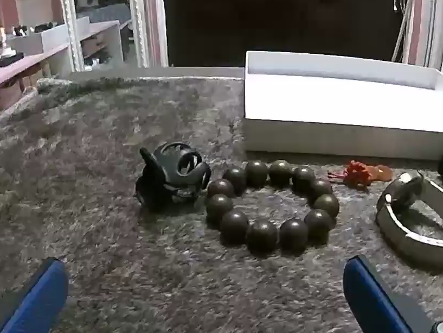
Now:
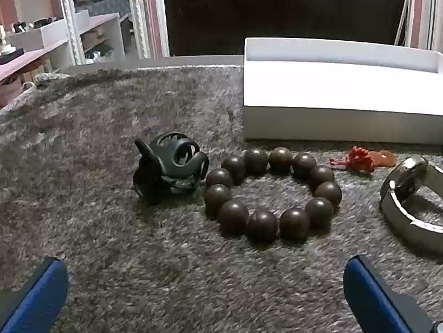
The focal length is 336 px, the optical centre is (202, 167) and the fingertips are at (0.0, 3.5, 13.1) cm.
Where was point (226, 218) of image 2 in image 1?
[228, 227]
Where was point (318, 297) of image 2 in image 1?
[316, 304]
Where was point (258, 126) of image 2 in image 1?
[258, 139]
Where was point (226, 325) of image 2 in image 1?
[228, 330]
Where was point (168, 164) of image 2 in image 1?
[171, 173]
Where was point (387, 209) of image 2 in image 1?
[383, 221]
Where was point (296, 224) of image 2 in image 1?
[295, 235]
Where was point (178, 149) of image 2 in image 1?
[181, 158]
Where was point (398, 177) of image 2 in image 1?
[394, 191]
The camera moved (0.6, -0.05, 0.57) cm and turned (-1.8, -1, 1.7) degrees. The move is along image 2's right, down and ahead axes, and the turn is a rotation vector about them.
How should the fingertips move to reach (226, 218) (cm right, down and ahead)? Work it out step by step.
In image 1: (228, 227)
Lens distortion: small
With the camera's turn undone = (228, 227) rotated by (1.8, 1, -1.7) degrees = (235, 215)
Shift in x = 235 - 226 = 9 px, too small to triangulate
Depth: about 20.8 cm
Right of the camera = (x - centre x) * depth / focal length = (226 - 202) * 20.8 / 336 = 1.5 cm
Down from the camera = (y - centre y) * depth / focal length = (218 - 167) * 20.8 / 336 = 3.2 cm
From the fingertips = (right, down, depth) - fingertips = (1.5, 3.2, 20.8) - (0.0, 3.5, 13.1) = (1.5, -0.3, 7.7) cm
Is that point where the fingertips would close? no
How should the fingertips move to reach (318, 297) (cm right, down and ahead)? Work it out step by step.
In image 1: (316, 304)
Lens distortion: too large to triangulate
Depth: about 16.4 cm
Right of the camera: about 6.3 cm
Down from the camera: about 7.0 cm
From the fingertips = (right, down, depth) - fingertips = (6.3, 7.0, 16.4) - (0.0, 3.5, 13.1) = (6.3, 3.5, 3.3) cm
Is that point where the fingertips would close? no
